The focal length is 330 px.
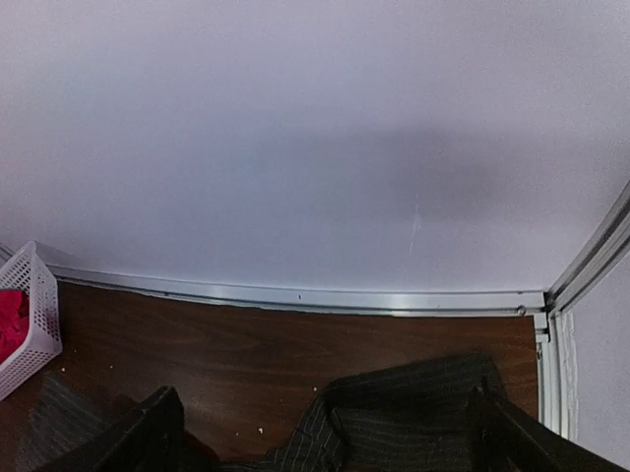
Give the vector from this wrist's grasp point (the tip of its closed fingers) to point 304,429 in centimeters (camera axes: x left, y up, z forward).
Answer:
(1.9, -16.5, 24.0)

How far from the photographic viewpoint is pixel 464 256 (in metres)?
0.33

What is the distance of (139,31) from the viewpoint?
16.6 centimetres

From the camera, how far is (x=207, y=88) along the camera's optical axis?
0.20 metres

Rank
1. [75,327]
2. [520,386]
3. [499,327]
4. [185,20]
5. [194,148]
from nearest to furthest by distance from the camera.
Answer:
[185,20], [194,148], [520,386], [499,327], [75,327]

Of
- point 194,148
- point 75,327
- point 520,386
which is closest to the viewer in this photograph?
point 194,148

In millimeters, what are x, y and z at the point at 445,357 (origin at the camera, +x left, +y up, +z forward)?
(-147, -144, 354)

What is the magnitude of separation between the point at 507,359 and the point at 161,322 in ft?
1.59

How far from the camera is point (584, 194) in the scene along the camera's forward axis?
223mm

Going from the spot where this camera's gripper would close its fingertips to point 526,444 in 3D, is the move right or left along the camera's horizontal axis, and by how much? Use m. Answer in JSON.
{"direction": "right", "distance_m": 0.047}

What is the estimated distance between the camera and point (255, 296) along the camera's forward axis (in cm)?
46.0

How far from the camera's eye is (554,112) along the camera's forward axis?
172 millimetres

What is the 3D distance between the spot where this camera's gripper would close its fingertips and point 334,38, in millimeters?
180

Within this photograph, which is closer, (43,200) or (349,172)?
(349,172)

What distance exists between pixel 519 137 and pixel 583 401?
0.32 m

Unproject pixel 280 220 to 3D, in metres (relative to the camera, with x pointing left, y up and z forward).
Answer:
(0.039, 0.013, 0.327)

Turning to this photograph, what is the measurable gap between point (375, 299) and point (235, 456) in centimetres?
26.9

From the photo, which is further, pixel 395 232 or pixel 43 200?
pixel 43 200

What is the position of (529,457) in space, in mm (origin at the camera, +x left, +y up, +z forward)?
(-49, -53, 55)

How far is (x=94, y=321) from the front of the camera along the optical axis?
0.50m

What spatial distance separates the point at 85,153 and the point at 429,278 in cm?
40.6

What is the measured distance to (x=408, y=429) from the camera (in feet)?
1.03

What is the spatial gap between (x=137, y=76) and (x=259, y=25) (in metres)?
0.10

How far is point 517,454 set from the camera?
0.199 feet

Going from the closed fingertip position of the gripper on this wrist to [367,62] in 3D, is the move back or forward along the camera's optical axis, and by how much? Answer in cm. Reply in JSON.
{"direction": "forward", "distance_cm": 8.4}

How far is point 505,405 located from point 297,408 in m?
0.34
